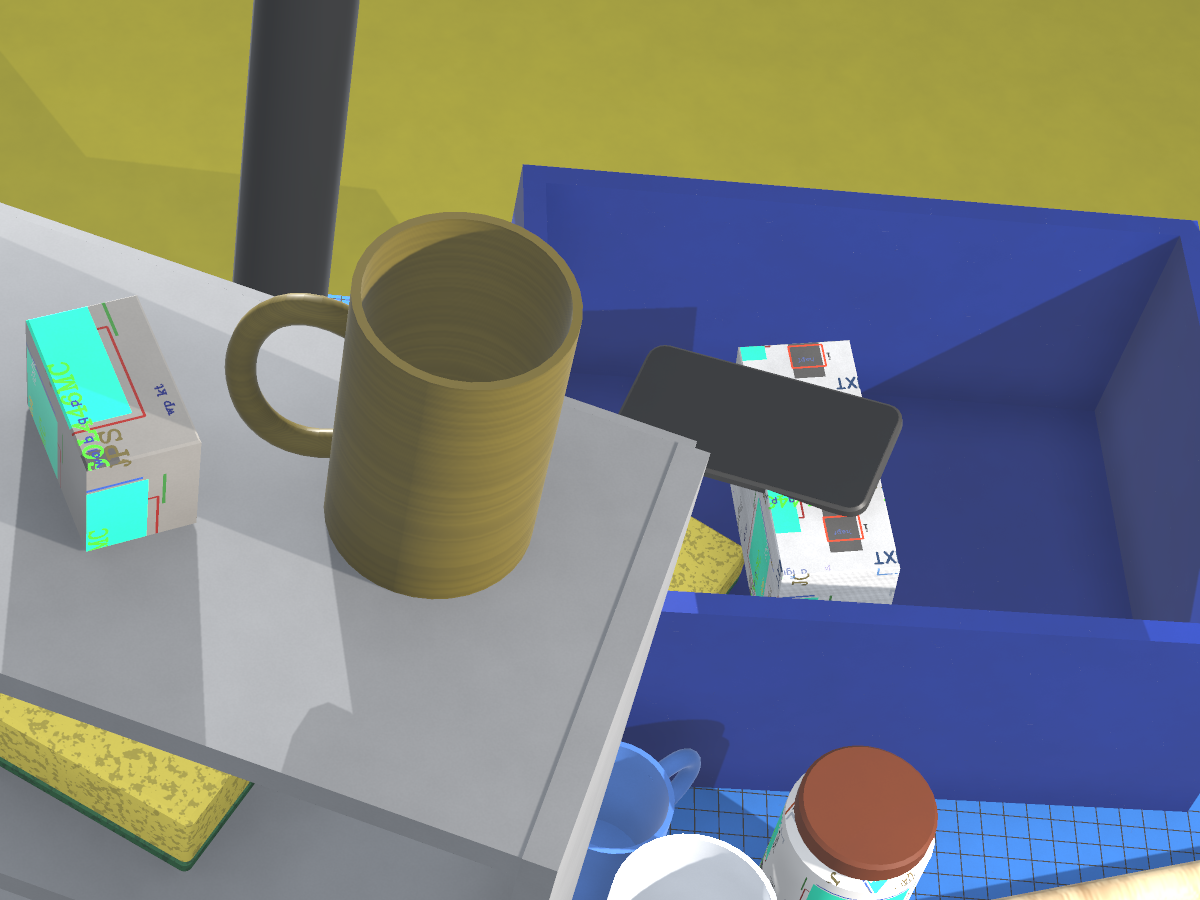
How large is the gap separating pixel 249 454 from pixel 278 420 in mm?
37

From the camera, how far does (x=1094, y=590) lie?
1.611 m

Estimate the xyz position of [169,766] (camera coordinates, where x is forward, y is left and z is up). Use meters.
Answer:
(0.938, 0.151, -0.111)

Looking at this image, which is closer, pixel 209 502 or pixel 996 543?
pixel 209 502

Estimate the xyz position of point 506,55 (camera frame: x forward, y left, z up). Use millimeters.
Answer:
(3149, 110, 463)

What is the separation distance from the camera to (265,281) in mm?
1359

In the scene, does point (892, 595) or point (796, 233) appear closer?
point (892, 595)

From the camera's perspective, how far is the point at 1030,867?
1490mm

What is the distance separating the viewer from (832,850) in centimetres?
132.3

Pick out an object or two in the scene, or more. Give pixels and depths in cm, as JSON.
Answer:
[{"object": "mug", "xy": [413, 433], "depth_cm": 81.4}, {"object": "phone", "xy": [768, 428], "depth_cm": 147.4}]

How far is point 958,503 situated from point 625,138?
152.6 cm

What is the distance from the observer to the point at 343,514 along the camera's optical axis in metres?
0.870

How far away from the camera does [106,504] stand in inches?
33.63

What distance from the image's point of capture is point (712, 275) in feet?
5.190

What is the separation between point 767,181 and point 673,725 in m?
1.725

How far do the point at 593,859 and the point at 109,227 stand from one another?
1677mm

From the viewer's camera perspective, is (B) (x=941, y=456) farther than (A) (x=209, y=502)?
Yes

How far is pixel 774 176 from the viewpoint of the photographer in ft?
10.163
